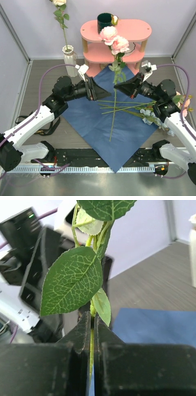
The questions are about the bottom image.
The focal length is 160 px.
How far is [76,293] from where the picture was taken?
108 millimetres

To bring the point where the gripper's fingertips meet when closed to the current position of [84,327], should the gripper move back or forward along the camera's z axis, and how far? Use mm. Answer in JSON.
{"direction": "back", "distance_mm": 45}

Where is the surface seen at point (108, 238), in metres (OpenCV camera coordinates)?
(0.007, -0.044, 0.117)

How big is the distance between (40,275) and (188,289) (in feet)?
1.776

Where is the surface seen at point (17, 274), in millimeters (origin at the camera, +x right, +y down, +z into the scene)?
(-157, -46, 308)

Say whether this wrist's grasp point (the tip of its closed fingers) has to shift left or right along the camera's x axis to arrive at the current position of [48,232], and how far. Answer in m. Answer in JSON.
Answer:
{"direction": "left", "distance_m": 0.054}

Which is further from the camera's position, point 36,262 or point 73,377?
point 36,262

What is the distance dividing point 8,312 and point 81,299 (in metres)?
0.481

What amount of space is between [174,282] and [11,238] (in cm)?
57.8

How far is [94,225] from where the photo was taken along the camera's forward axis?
11.1cm

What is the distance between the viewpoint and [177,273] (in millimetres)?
656

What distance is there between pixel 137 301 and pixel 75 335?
0.571 meters

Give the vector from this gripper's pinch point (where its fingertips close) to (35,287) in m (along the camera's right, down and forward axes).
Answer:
(-0.076, -0.031, 0.056)

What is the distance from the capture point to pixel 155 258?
79.8cm

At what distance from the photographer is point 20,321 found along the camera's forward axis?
0.517 m

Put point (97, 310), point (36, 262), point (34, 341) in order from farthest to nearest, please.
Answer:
point (34, 341), point (36, 262), point (97, 310)

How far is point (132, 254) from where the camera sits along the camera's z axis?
2.835 feet

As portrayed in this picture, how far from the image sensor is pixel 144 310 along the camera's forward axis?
0.582 metres

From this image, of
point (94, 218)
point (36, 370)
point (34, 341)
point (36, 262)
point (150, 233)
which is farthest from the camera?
point (150, 233)

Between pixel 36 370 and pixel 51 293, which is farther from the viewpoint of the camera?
pixel 51 293

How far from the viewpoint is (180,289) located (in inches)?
23.12

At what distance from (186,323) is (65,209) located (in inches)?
17.10

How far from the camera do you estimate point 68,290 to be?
0.348 feet

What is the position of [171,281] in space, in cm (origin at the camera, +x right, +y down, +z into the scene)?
(29.0, -6.4, 63.4)

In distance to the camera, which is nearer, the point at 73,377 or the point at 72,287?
the point at 73,377

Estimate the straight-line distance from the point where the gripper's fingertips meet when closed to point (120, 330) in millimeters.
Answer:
428

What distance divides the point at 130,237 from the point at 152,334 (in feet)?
1.720
